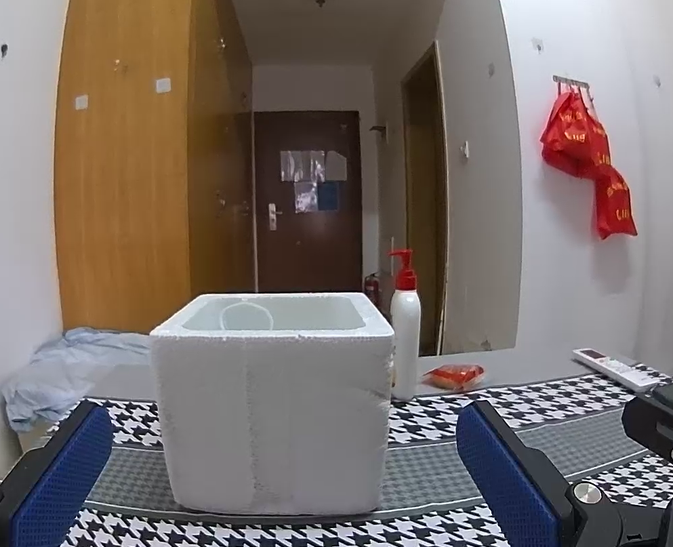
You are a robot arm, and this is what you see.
Distance of pixel 299,126 relative to pixel 587,196? [feet] around 9.9ft
Could you work out the distance between pixel 364,196 and pixel 373,214? [feet] around 0.6ft
How far away from the viewer does pixel 219,466 sit? [feet] around 1.0ft
